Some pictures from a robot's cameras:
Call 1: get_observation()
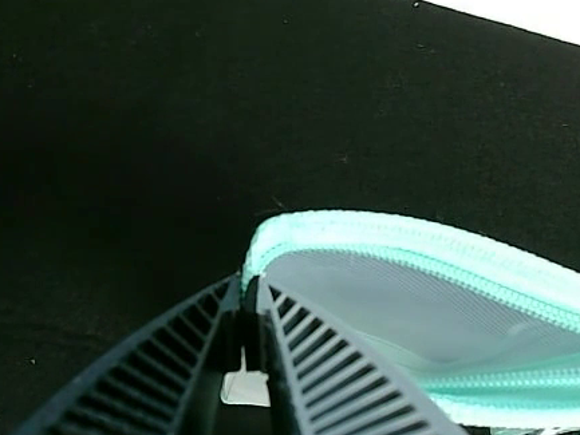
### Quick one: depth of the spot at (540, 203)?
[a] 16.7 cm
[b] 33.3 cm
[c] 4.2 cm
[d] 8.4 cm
b

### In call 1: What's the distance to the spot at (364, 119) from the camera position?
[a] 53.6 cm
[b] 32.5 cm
b

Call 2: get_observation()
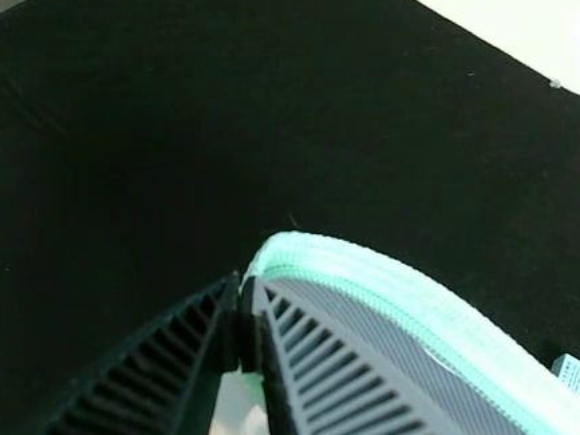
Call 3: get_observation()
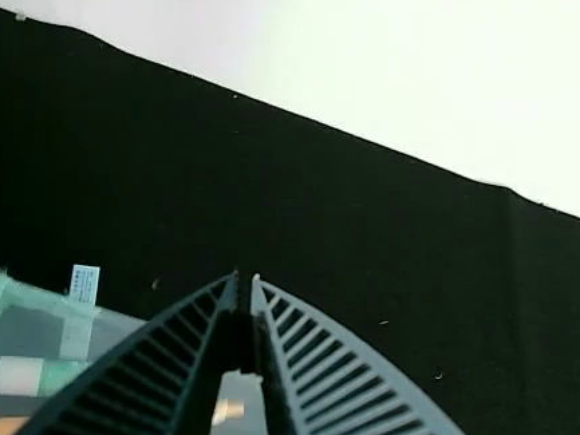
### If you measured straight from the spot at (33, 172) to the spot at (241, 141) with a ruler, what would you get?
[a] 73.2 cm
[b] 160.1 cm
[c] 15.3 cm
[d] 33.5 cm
c

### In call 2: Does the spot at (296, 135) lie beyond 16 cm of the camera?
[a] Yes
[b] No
a

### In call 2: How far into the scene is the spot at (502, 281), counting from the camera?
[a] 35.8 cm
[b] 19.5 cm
a

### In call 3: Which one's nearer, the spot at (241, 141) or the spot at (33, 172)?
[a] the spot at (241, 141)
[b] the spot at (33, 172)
b

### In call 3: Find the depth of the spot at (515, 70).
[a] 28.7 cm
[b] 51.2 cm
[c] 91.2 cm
b

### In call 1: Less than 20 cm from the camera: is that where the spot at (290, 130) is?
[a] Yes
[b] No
b

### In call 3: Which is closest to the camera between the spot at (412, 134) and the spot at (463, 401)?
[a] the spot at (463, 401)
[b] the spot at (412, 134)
a

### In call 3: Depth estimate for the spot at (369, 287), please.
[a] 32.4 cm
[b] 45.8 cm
b

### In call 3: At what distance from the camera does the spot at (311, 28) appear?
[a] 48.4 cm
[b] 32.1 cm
a

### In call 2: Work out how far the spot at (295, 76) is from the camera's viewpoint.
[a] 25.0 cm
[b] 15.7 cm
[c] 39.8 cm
c

